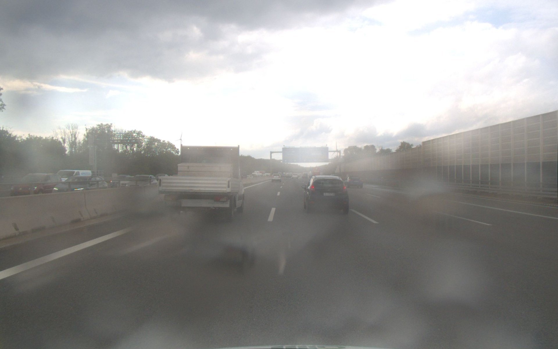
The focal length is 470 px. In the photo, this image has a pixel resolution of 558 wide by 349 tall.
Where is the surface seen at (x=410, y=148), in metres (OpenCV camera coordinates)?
(20.39, -3.50, 75.18)

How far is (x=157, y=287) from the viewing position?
20.7 feet

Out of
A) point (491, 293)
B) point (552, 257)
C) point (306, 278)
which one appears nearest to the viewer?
point (491, 293)

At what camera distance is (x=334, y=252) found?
945cm

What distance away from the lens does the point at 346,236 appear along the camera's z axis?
476 inches

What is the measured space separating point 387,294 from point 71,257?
566 cm

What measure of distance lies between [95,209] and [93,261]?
277 inches

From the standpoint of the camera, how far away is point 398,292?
20.4ft

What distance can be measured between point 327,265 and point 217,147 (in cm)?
743

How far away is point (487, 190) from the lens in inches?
1444

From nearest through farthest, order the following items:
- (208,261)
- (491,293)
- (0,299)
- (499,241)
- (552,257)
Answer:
1. (0,299)
2. (491,293)
3. (208,261)
4. (552,257)
5. (499,241)

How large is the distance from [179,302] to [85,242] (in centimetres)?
535

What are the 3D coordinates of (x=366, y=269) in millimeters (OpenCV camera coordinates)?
(1355, 1524, 7707)

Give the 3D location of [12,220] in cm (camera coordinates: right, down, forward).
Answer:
(-589, 102, 1022)

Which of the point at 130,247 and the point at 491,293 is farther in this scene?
the point at 130,247

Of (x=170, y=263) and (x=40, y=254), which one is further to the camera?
(x=40, y=254)

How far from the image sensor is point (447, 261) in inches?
336

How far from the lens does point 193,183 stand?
11710 millimetres

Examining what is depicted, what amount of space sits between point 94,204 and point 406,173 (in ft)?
225

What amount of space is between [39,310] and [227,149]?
960cm

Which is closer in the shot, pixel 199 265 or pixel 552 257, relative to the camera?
pixel 199 265

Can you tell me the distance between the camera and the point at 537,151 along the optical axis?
105 ft

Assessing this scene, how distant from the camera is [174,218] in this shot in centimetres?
1316
